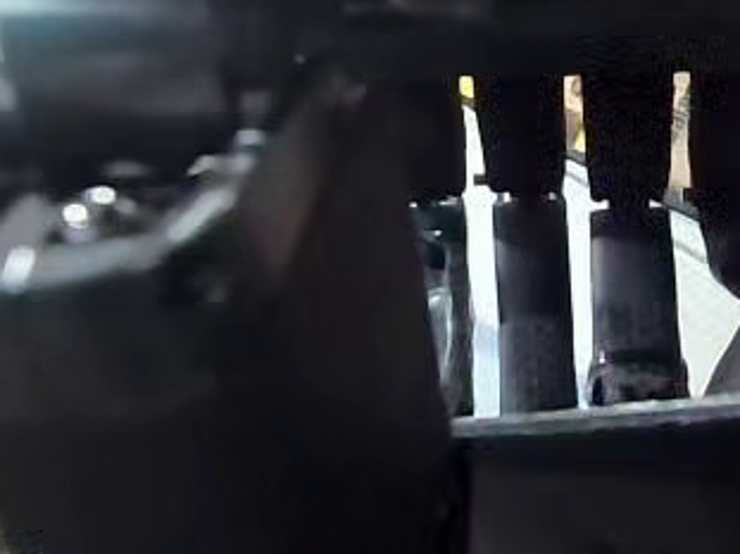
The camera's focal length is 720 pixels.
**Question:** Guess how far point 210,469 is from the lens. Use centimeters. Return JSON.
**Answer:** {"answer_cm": 5.5}

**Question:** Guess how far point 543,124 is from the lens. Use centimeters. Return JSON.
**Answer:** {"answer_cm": 12.2}

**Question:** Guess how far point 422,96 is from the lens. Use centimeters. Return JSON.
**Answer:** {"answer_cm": 10.6}

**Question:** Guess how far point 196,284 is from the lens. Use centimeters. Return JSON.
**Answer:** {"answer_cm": 5.1}

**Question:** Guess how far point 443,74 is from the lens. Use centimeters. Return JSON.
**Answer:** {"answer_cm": 7.0}

